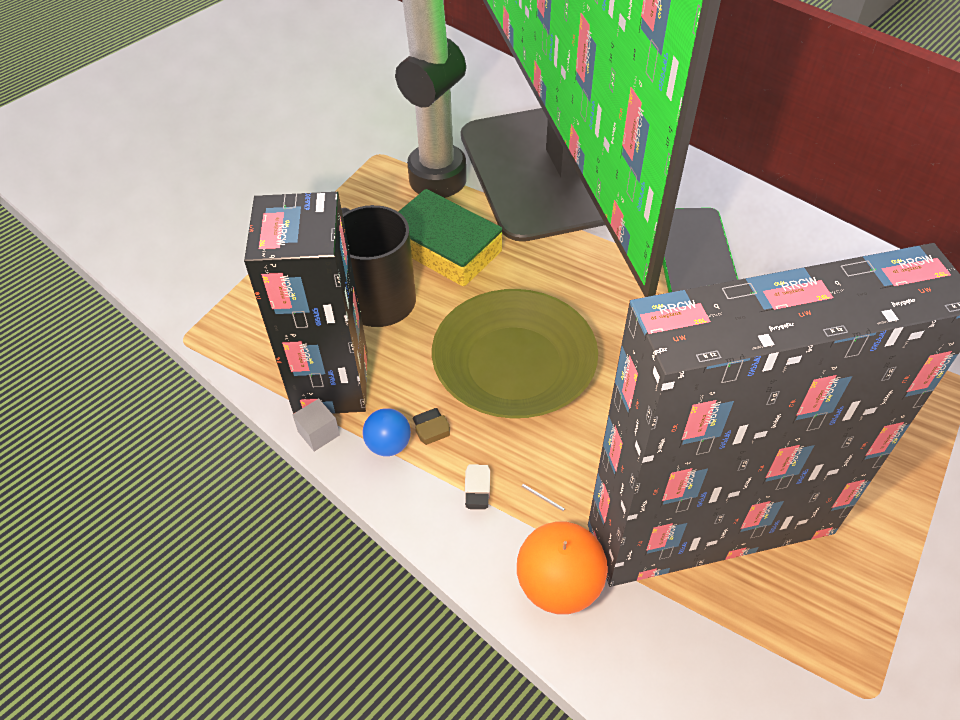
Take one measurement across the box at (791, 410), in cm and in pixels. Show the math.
True span ~ 22.1 cm
Opposite edges: (602, 446), (937, 383)
Span in the image = sqrt((937 - 602)**2 + (446 - 383)**2) = 341 px
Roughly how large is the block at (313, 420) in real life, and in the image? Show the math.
True span ~ 3.8 cm
Opposite edges: (305, 407), (328, 442)
Span in the image = sqrt((328 - 305)**2 + (442 - 407)**2) = 42 px
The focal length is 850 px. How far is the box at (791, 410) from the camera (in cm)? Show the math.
Depth = focal length * true span / span in the image = 850 * 22.1 / 341 = 55.1 cm
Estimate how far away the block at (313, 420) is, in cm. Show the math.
Depth = focal length * true span / span in the image = 850 * 3.8 / 42 = 76.9 cm
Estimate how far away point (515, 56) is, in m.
1.027
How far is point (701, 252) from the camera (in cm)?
91.3
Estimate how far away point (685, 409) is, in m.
0.499
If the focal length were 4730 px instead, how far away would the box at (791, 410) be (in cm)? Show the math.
Depth = focal length * true span / span in the image = 4730 * 22.1 / 341 = 306.5 cm
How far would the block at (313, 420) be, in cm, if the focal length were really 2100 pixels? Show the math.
Depth = focal length * true span / span in the image = 2100 * 3.8 / 42 = 190.0 cm
